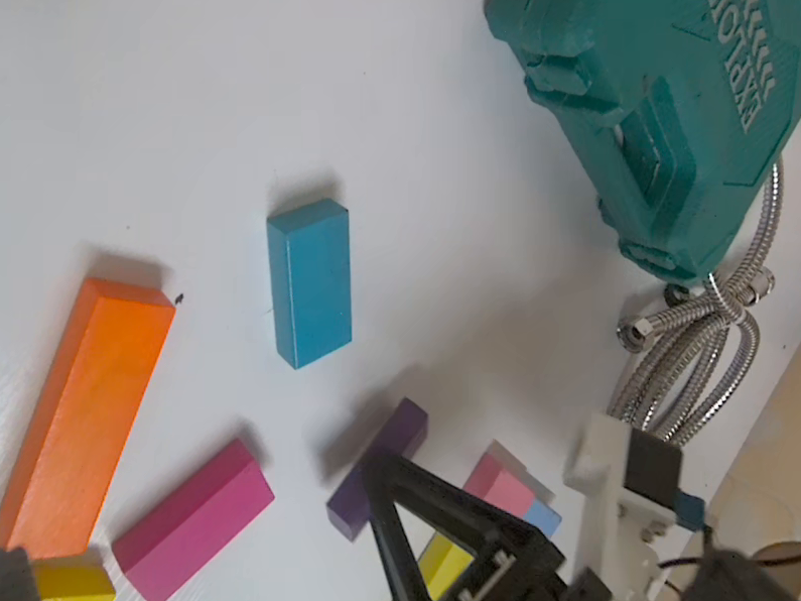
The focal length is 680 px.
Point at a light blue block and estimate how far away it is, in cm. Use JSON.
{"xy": [308, 236], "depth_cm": 25.6}
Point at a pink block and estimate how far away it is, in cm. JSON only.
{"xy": [167, 547], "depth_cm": 25.9}
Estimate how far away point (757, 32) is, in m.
0.348
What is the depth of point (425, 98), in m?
0.290
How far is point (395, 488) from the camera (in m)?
0.318
